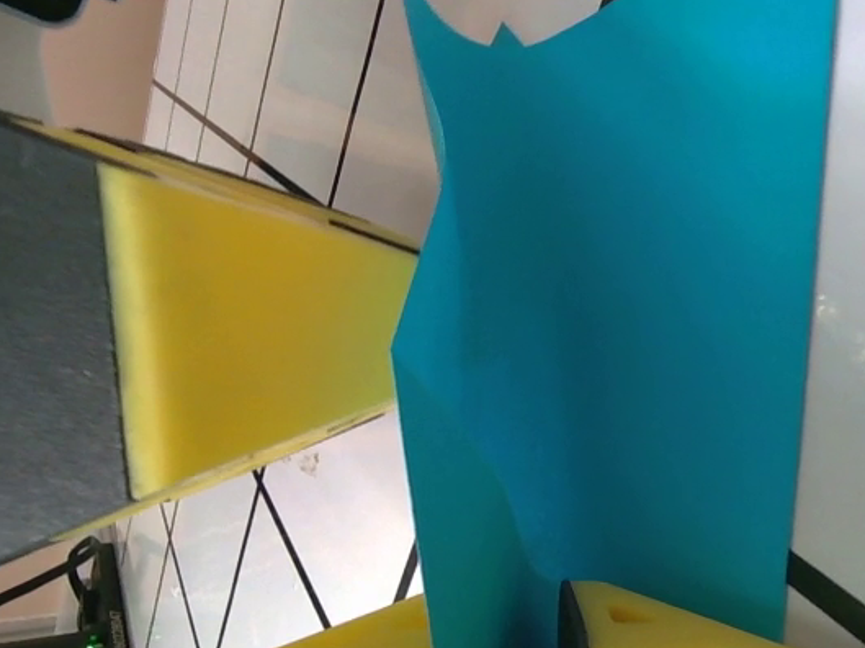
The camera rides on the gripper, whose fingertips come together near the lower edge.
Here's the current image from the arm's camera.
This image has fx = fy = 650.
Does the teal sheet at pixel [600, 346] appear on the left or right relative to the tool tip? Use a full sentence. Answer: The side of the gripper that the teal sheet at pixel [600, 346] is on is the right.
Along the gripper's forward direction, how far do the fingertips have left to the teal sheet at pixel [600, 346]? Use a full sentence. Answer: For the fingertips to be even with the teal sheet at pixel [600, 346], the arm must advance 0.028 meters.
